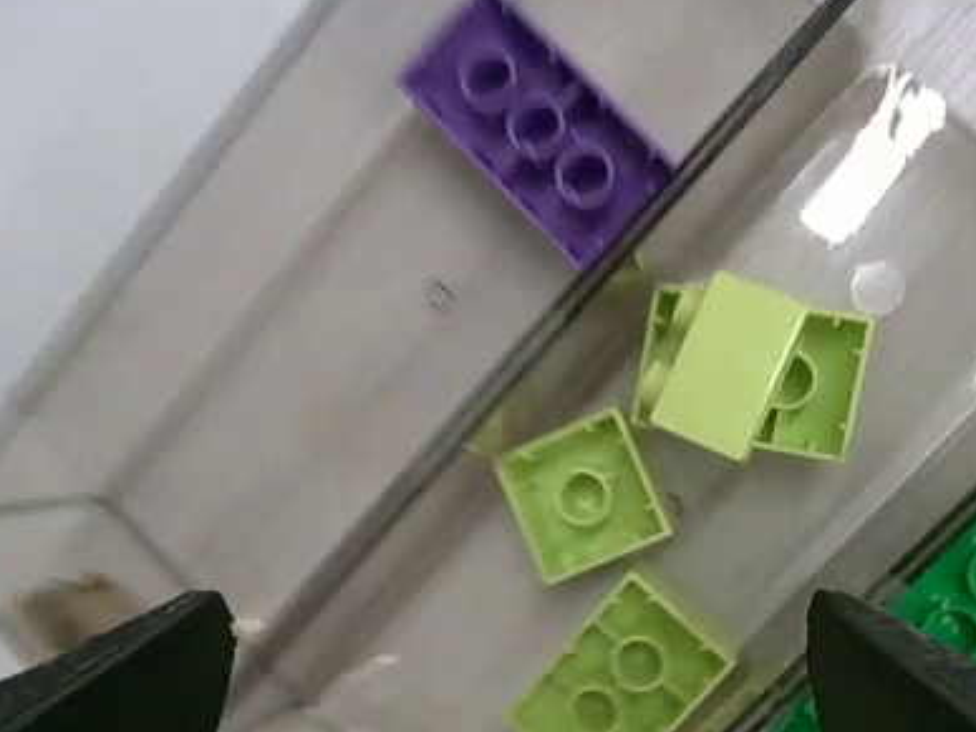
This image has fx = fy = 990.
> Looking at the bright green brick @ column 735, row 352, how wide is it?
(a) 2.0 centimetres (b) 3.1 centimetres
(a) 2.0 centimetres
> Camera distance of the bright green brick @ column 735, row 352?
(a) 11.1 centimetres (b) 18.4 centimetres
(b) 18.4 centimetres
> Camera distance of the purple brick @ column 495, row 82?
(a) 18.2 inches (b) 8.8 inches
(b) 8.8 inches
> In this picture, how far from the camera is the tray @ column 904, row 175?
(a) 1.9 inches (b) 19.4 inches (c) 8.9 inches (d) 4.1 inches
(c) 8.9 inches
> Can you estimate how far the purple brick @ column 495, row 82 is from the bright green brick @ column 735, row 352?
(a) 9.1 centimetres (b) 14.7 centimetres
(a) 9.1 centimetres
